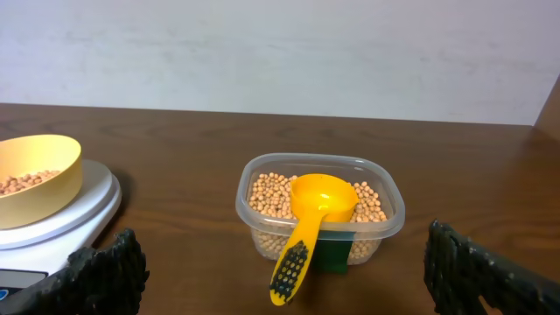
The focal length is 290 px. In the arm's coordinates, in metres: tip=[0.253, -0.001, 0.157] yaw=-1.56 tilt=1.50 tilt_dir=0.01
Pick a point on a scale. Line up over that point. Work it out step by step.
Scale: at (38, 244)
Going straight down, the gripper lands: below the image
Offset right in the image ≈ -0.227 m
Offset up in the image ≈ 0.127 m
Image right, in the arm's axes = (cos(yaw), sin(yaw)) = (cos(-1.56), sin(-1.56)) = (0.011, -1.000)
Image up, in the arm's axes = (-sin(yaw), cos(yaw)) = (1.000, 0.011)
Move = offset right * image right + offset up * image up = -0.227 * (0.011, -1.000) + 0.127 * (1.000, 0.011) = (0.125, 0.228) m
Target = tip + move = (0.253, -0.001) + (0.125, 0.228) = (0.378, 0.227) m
Length of the move = sqrt(0.125^2 + 0.228^2) = 0.260 m
Lined up already (within 0.02 m)? 0.260 >= 0.02, so no
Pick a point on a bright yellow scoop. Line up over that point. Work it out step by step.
Bright yellow scoop: at (325, 199)
Going straight down, the gripper lands: below the image
Offset right in the image ≈ 0.051 m
Offset up in the image ≈ 0.163 m
Image right, in the arm's axes = (cos(yaw), sin(yaw)) = (cos(-1.56), sin(-1.56)) = (0.011, -1.000)
Image up, in the arm's axes = (-sin(yaw), cos(yaw)) = (1.000, 0.011)
Move = offset right * image right + offset up * image up = 0.051 * (0.011, -1.000) + 0.163 * (1.000, 0.011) = (0.164, -0.049) m
Target = tip + move = (0.253, -0.001) + (0.164, -0.049) = (0.417, -0.050) m
Length of the move = sqrt(0.164^2 + (-0.049)^2) = 0.171 m
Lined up already (within 0.02 m)? 0.171 >= 0.02, so no
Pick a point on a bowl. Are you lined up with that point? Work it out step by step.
Bowl: at (41, 152)
Going straight down, the gripper lands: below the image
Offset right in the image ≈ -0.274 m
Offset up in the image ≈ 0.220 m
Image right, in the arm's axes = (cos(yaw), sin(yaw)) = (cos(-1.56), sin(-1.56)) = (0.011, -1.000)
Image up, in the arm's axes = (-sin(yaw), cos(yaw)) = (1.000, 0.011)
Move = offset right * image right + offset up * image up = -0.274 * (0.011, -1.000) + 0.220 * (1.000, 0.011) = (0.217, 0.276) m
Target = tip + move = (0.253, -0.001) + (0.217, 0.276) = (0.470, 0.275) m
Length of the move = sqrt(0.217^2 + 0.276^2) = 0.351 m
Lined up (within 0.02 m)? 0.351 >= 0.02, so no
